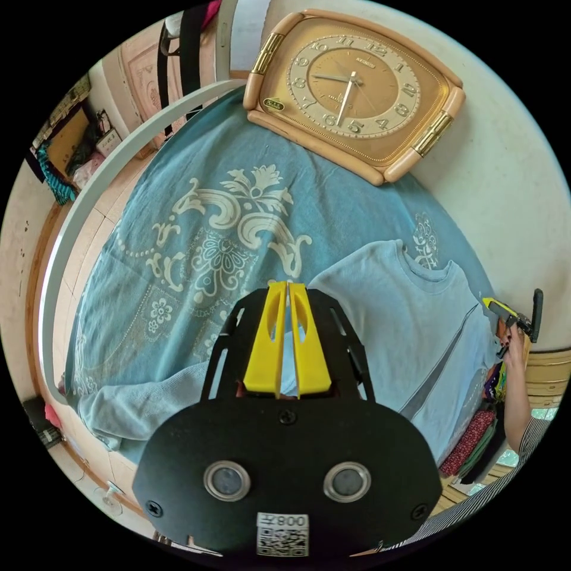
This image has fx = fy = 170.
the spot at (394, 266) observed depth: 331 mm.
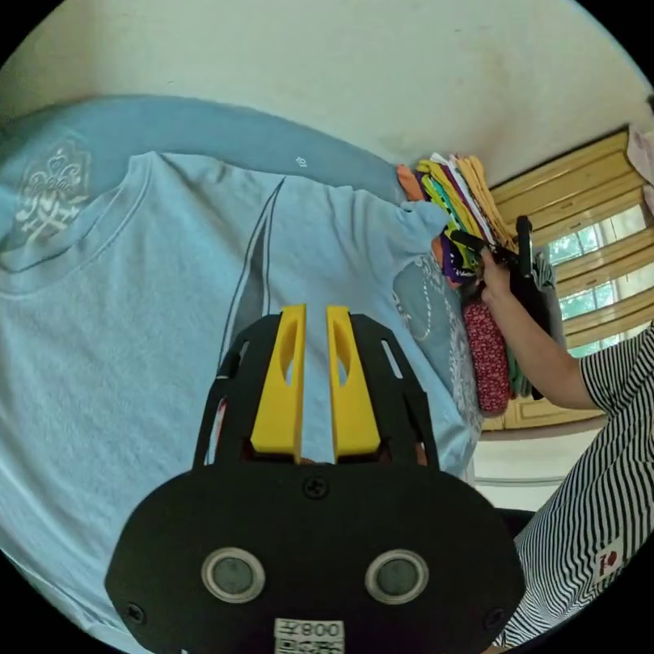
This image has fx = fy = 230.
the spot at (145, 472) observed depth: 193 mm.
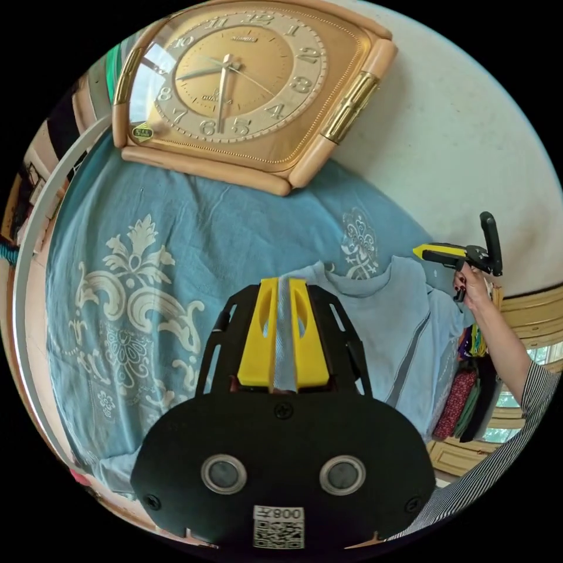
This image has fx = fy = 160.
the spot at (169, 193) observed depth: 236 mm.
